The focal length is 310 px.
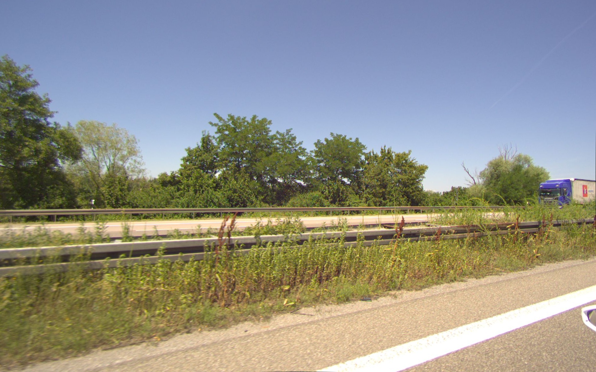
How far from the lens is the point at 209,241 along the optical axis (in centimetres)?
437

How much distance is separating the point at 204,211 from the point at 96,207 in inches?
288

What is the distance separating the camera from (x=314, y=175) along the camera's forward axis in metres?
38.8

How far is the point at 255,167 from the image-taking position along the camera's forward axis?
3042 cm

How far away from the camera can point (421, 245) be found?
6.55 m

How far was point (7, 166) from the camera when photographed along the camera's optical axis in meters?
19.9

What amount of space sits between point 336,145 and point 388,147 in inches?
289

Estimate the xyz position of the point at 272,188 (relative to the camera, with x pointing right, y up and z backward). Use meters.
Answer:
(-2.99, 0.01, -32.95)

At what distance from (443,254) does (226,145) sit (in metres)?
27.5

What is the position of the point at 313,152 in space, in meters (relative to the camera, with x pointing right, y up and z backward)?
(1.59, 4.26, -38.16)

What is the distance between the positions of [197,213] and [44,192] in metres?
9.72

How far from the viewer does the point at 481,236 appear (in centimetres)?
784

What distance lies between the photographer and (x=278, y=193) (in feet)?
111

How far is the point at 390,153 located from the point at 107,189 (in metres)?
30.1

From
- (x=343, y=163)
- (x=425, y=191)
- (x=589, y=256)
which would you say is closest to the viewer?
(x=589, y=256)

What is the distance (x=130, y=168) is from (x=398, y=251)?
1117 inches

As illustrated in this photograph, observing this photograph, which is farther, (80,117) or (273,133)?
(273,133)

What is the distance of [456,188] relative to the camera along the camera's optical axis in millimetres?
41510

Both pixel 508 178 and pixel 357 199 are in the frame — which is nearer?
pixel 357 199

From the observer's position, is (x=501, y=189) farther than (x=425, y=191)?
Yes

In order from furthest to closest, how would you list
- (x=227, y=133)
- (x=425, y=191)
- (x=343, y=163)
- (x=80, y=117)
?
(x=425, y=191) > (x=343, y=163) > (x=227, y=133) > (x=80, y=117)

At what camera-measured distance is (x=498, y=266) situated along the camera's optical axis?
623 cm

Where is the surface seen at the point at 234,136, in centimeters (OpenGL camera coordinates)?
(-659, 499, -3078)
